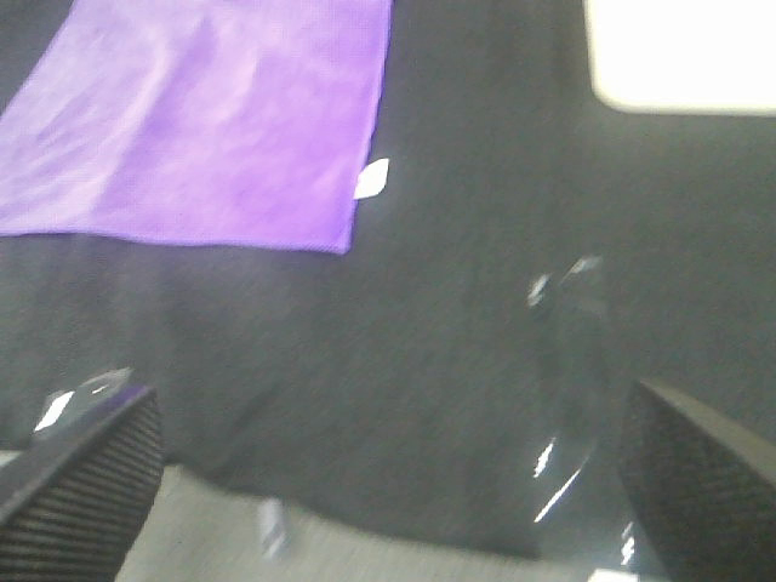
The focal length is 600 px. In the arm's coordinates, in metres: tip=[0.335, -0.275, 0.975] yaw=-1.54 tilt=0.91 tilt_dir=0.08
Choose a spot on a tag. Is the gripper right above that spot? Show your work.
Tag: at (372, 178)
Where the gripper would land: (409, 557)
Gap right in the image ≈ -0.019 m
Gap up in the image ≈ 0.252 m
Image right, in the arm's axes = (cos(yaw), sin(yaw)) = (cos(-1.54), sin(-1.54)) = (0.031, -1.000)
Image up, in the arm's axes = (-sin(yaw), cos(yaw)) = (1.000, 0.031)
Move = gap right × image right + gap up × image up = -0.019 × (0.031, -1.000) + 0.252 × (1.000, 0.031) = (0.251, 0.027) m
Target = tip + move = (0.335, -0.275) + (0.251, 0.027) = (0.586, -0.248) m
Distance to move = √(0.251² + 0.027²) = 0.252 m
Lined up (within 0.02 m)? 0.252 ≥ 0.02, so no
